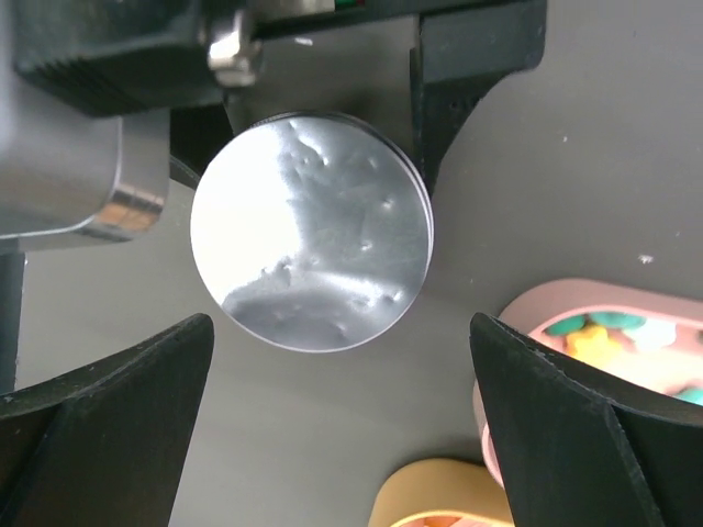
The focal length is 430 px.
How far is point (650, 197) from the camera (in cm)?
19.2
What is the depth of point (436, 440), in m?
0.240
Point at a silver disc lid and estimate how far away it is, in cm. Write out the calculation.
Pixel: (313, 231)
Edge pixels: (191, 233), (433, 233)
Apparent size = 433 − 191 = 242 px
Actual size ≈ 8.2 cm
Depth = focal length × actual size / apparent size = 430 × 8.2 / 242 = 14.6 cm
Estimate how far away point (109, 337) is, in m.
0.242
